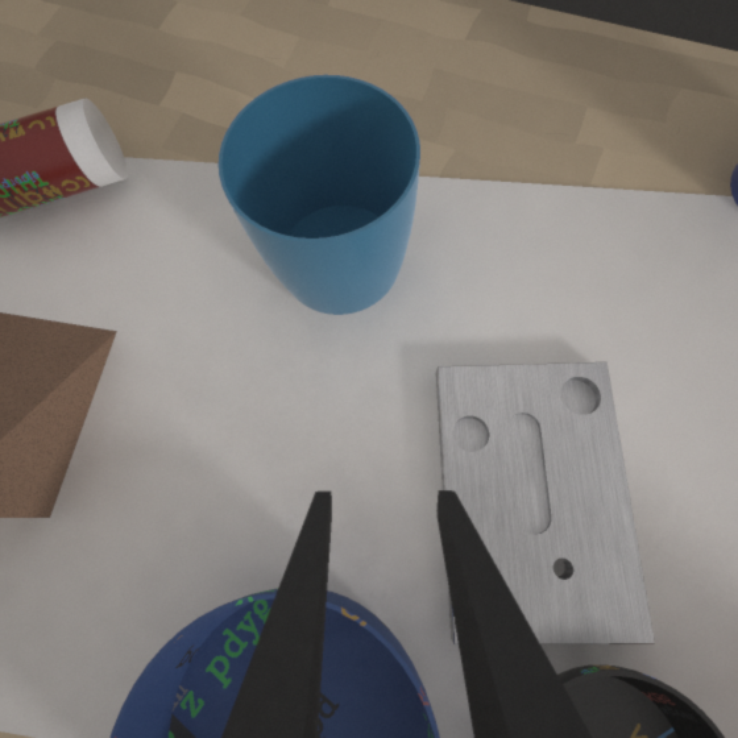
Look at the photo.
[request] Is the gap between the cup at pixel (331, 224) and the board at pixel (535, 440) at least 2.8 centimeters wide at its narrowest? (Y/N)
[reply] Y
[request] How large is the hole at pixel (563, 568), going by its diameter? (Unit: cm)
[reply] approx. 0.9 centimeters
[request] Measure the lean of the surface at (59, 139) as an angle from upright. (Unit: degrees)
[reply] approx. 59°
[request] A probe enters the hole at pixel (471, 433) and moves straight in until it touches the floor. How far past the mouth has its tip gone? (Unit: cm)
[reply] approx. 0.6 centimeters
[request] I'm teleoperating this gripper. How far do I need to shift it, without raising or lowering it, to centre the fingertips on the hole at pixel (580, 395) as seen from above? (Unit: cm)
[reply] approx. 10.9 centimeters
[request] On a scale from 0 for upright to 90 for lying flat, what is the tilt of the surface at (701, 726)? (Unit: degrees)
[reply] approx. 9°
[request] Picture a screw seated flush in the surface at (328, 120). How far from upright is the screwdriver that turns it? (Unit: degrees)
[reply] approx. 88°
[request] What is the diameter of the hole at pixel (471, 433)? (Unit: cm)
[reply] approx. 1.8 centimeters
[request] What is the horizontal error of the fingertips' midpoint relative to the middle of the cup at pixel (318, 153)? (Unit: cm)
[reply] approx. 14.1 centimeters
